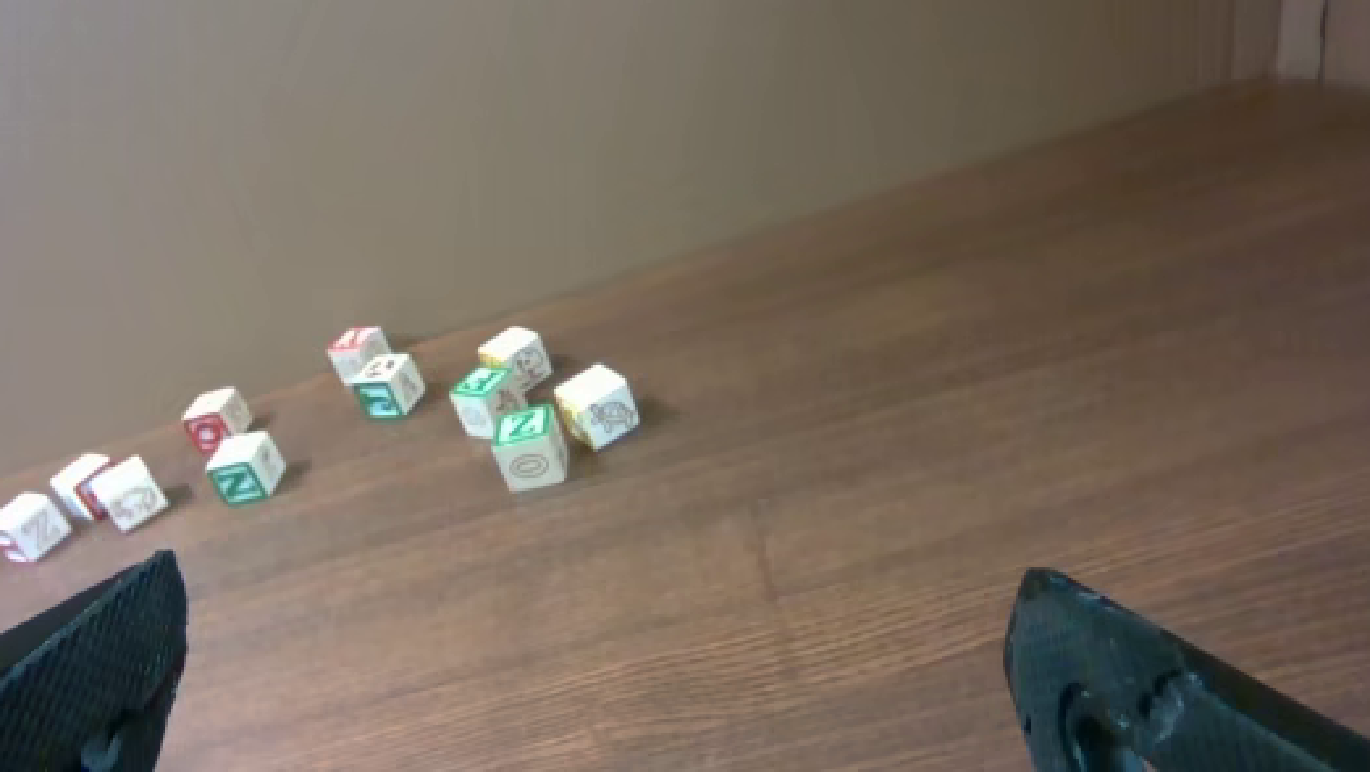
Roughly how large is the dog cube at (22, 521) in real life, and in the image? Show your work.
Actual size ≈ 4.0 cm
Edge pixels: (8, 502), (46, 553)
Size in the image = √((46 − 8)² + (553 − 502)²) = 64 px
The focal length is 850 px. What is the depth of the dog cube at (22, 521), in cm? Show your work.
Depth = focal length × actual size ÷ size in the image = 850 × 4.0 ÷ 64 = 53.1 cm
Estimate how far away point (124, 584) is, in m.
0.08
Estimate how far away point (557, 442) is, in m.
0.43
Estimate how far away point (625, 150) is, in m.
0.60
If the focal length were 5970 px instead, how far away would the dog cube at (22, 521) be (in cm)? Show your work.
Depth = focal length × actual size ÷ size in the image = 5970 × 4.0 ÷ 64 = 373.1 cm
